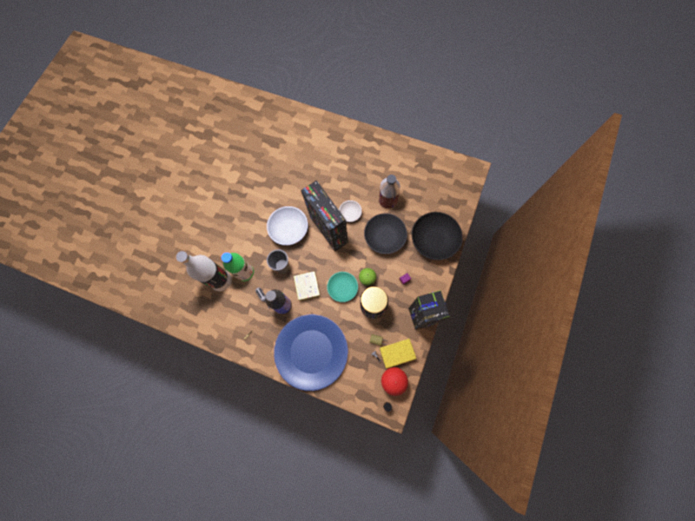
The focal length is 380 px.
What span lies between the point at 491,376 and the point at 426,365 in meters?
0.61

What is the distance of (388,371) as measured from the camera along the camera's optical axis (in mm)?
1169

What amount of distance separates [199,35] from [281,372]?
7.378ft

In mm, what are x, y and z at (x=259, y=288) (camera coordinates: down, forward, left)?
(96, 1294, 300)

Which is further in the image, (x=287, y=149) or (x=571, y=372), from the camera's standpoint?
(x=571, y=372)

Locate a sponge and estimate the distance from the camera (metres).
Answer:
(397, 353), 1.210 metres

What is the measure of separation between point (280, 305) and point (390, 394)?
0.43 metres

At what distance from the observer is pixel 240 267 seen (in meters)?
1.20

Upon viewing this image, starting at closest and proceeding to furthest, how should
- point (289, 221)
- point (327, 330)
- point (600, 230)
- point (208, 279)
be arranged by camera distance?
point (208, 279) < point (327, 330) < point (289, 221) < point (600, 230)

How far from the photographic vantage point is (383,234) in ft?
4.42

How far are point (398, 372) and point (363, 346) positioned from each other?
0.15 m

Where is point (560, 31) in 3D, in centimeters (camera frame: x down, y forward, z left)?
(-138.4, 229.9, -128.9)

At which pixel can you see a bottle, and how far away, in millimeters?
(205, 271), 1130 millimeters

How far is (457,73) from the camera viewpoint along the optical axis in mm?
2246

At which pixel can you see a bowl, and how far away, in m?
(436, 235), 1.339 m

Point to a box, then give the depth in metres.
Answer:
(307, 286), 1.280 metres

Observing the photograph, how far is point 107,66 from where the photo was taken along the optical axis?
159.6 cm

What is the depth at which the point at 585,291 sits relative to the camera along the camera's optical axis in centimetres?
187.5

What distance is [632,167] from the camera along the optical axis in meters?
2.04

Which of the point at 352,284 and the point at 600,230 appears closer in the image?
the point at 352,284

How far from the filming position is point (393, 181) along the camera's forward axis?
121.0cm
